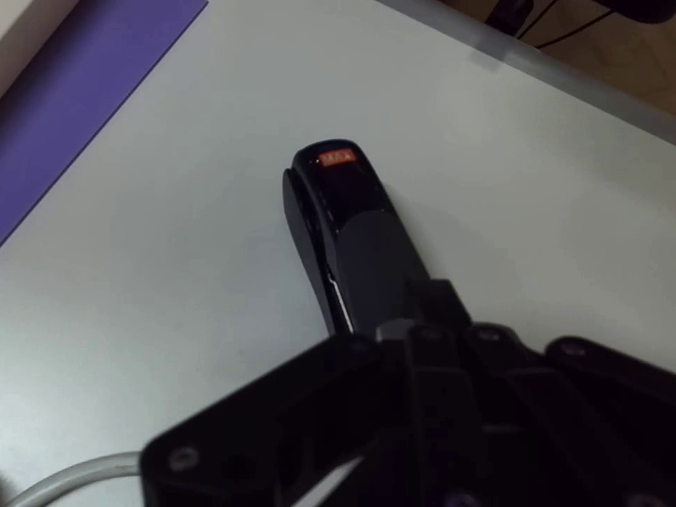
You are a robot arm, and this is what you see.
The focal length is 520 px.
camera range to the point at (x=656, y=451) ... 10 cm
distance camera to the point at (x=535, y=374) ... 10 cm
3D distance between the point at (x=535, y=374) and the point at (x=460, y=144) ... 20 cm
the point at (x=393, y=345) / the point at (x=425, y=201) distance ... 15 cm
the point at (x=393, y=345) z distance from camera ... 13 cm
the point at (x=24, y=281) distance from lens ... 22 cm
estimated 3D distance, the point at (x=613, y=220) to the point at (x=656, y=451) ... 22 cm
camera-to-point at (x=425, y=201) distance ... 27 cm
